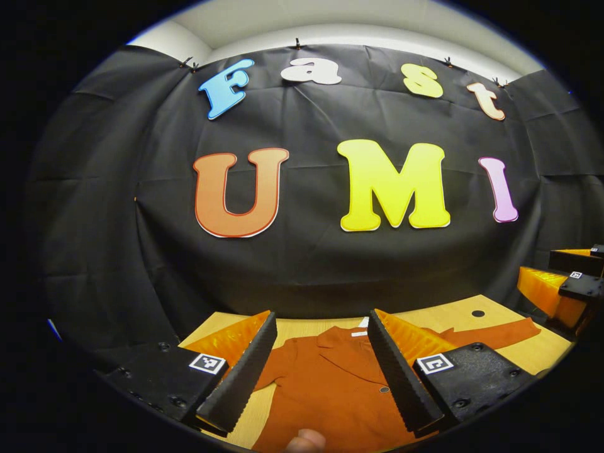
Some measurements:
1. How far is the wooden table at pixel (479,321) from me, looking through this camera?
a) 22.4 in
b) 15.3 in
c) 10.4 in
b)
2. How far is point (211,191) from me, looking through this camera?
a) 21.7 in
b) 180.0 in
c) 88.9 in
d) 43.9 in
a)
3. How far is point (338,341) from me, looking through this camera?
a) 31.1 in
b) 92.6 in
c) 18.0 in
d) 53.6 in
c)
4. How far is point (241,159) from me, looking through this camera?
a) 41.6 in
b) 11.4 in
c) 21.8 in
c)
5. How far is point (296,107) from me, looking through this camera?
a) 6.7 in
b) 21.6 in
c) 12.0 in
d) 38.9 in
b)
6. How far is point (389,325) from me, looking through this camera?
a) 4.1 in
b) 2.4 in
a)
